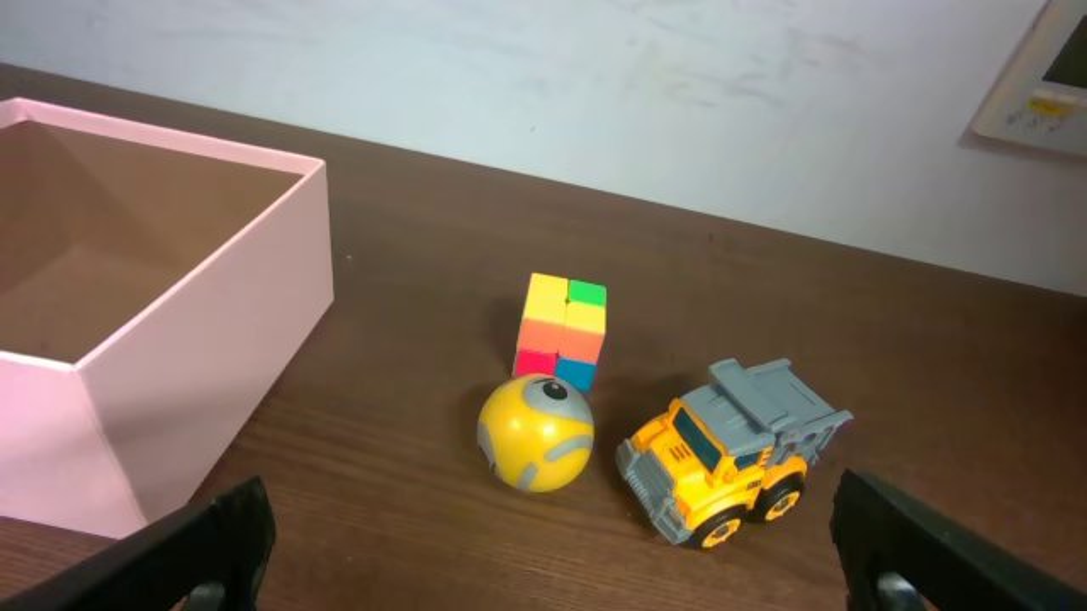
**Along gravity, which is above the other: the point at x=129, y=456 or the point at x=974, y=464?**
the point at x=129, y=456

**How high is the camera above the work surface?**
9.5 inches

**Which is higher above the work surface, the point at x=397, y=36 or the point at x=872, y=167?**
the point at x=397, y=36

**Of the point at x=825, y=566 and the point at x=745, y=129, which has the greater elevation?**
the point at x=745, y=129

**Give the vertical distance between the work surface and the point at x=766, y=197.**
0.9 inches

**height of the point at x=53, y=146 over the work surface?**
3.1 inches

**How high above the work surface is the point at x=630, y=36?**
6.0 inches

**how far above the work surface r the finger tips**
6.2 inches

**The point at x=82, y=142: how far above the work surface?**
3.3 inches

